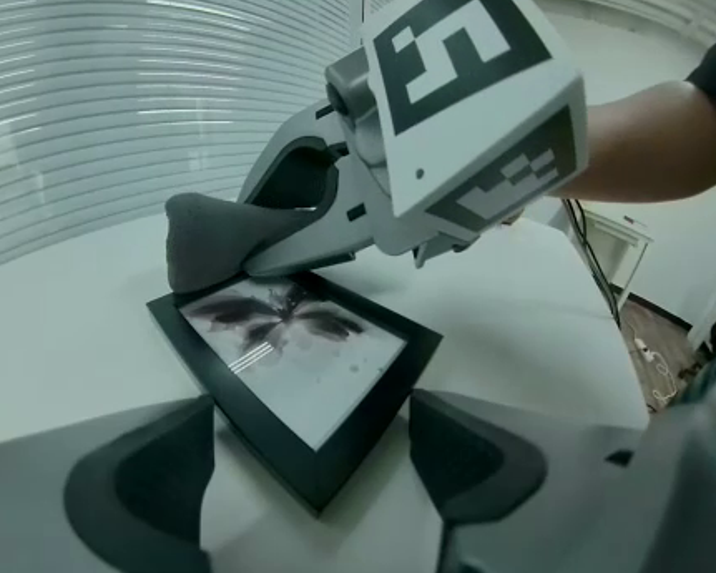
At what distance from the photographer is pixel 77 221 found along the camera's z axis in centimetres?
22.3

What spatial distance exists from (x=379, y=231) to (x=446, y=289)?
0.14 meters

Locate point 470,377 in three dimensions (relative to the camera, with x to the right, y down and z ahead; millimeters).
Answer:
(73, 58, 155)

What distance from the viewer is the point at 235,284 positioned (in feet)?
0.53

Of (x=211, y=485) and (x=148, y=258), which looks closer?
(x=211, y=485)

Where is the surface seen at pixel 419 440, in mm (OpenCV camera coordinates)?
(20, 46, 71)

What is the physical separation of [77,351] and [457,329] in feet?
0.89

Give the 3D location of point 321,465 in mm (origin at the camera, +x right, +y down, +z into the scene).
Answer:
(-11, 68, 84)

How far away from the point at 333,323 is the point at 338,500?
9.2cm

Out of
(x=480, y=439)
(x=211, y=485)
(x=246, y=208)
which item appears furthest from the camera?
(x=246, y=208)

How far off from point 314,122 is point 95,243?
0.32 meters

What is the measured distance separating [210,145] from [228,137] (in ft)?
0.14

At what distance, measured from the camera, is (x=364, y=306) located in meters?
0.17

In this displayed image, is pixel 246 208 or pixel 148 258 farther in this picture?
pixel 148 258

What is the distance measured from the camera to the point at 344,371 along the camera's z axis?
0.407 ft

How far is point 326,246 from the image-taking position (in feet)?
0.45

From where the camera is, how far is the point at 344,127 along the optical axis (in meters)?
0.13

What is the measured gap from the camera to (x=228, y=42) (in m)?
0.29

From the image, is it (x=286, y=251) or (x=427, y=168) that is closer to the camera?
(x=427, y=168)

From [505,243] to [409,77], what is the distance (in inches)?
14.24

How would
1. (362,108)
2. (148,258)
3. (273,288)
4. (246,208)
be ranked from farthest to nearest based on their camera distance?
(148,258) > (273,288) > (246,208) > (362,108)

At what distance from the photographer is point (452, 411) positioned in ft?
0.20

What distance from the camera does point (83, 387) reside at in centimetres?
8.4
